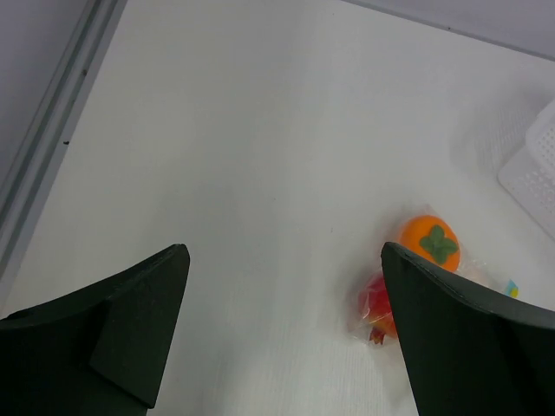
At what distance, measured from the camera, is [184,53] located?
50.1 cm

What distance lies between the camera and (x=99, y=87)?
457 millimetres

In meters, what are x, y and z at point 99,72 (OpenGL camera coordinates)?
(-0.254, 0.189, -0.465)

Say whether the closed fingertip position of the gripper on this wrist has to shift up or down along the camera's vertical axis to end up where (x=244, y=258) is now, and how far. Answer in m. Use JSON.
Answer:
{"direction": "down", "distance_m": 0.042}

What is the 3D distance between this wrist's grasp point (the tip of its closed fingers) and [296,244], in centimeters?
28.7

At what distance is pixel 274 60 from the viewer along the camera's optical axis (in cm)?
52.6

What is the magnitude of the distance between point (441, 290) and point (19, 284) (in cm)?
43.0

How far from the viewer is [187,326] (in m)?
0.381

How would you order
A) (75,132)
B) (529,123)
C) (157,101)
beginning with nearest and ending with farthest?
(75,132), (157,101), (529,123)

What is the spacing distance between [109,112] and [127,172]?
0.092 metres

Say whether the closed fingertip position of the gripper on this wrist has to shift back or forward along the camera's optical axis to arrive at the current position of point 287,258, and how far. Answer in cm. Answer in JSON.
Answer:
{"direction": "forward", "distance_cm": 27.7}

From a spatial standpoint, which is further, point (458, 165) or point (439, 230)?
point (458, 165)

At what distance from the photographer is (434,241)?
0.409m

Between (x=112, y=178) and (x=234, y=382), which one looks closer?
(x=234, y=382)

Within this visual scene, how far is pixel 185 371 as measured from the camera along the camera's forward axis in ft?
1.202

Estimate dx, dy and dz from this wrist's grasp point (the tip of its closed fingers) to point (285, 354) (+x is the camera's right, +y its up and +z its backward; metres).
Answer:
(0.003, -0.149, -0.241)

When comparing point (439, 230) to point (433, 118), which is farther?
point (433, 118)

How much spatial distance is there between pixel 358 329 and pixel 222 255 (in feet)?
0.625

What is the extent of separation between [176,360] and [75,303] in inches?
12.85

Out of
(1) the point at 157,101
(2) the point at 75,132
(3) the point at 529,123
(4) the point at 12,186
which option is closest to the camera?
(4) the point at 12,186

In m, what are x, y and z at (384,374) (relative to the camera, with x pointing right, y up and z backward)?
(0.123, -0.200, -0.404)

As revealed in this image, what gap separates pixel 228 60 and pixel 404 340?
19.33 inches

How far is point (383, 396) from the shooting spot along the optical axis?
39.6 cm

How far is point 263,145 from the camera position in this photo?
47.2 centimetres

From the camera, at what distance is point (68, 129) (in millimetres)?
435

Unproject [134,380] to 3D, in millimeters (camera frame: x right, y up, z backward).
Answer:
(-43, -50, -97)

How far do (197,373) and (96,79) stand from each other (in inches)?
15.93
